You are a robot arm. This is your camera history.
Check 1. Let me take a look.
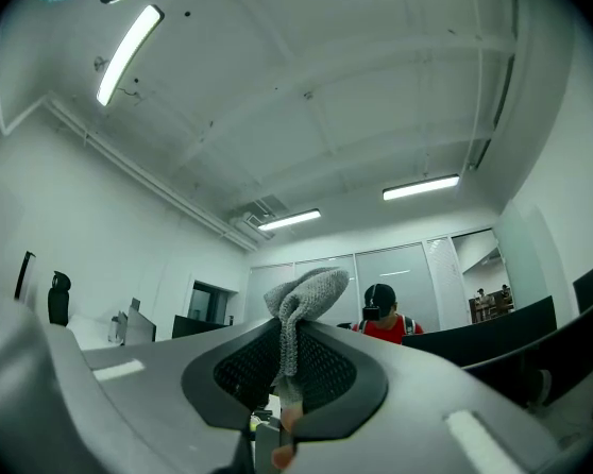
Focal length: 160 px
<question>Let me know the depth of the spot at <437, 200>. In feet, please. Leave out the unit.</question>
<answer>8</answer>
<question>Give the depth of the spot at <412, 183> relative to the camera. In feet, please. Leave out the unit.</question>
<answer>6</answer>
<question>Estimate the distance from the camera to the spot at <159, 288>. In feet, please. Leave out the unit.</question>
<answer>6</answer>
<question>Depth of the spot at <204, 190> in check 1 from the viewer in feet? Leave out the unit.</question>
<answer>10</answer>
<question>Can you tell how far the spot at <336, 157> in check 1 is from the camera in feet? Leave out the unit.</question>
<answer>8</answer>
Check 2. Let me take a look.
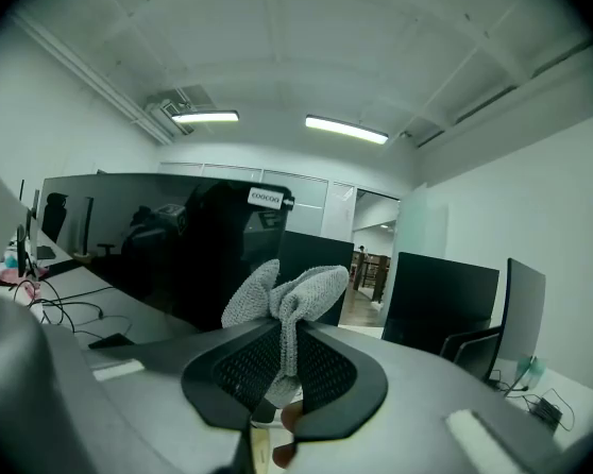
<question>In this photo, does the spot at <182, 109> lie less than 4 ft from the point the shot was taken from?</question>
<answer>No</answer>
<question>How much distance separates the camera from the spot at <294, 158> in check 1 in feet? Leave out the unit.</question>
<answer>8</answer>
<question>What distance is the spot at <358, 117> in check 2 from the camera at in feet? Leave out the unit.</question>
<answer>8</answer>
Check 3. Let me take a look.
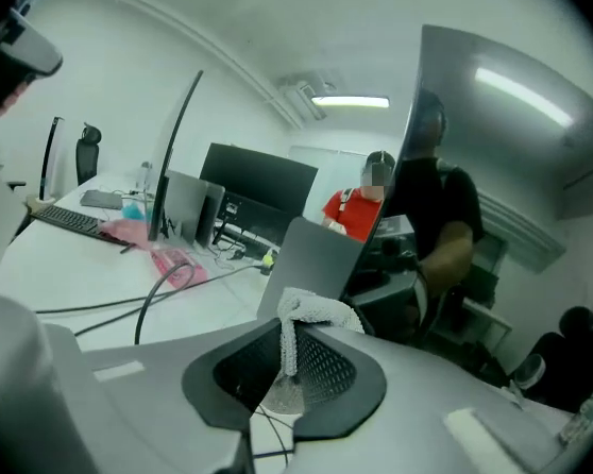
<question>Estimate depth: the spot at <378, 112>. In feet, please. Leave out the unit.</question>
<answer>8</answer>
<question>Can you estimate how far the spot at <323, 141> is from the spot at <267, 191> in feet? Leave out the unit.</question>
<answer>9</answer>
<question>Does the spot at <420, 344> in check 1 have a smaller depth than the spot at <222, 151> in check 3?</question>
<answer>Yes</answer>
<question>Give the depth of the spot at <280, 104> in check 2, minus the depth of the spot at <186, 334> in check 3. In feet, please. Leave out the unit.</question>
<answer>7</answer>
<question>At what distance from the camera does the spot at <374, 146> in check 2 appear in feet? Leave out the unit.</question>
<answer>9</answer>
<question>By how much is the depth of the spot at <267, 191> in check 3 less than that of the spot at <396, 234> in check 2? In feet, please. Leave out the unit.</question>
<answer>6</answer>
